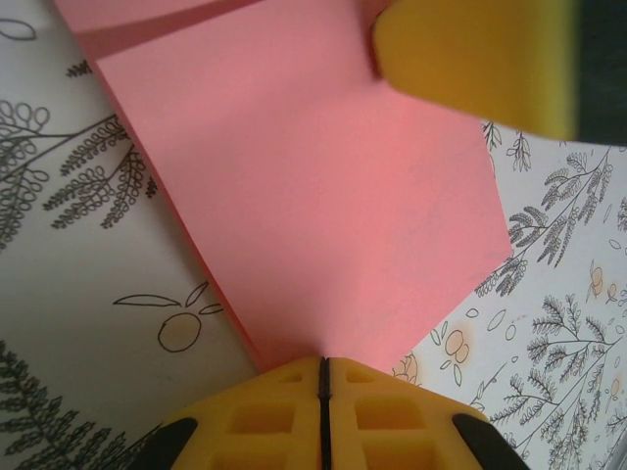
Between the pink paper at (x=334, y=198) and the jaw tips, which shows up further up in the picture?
the pink paper at (x=334, y=198)

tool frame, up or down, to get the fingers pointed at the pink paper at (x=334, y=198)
up

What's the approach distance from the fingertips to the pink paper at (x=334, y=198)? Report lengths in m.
0.017

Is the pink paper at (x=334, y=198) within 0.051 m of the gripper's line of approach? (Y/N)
Y

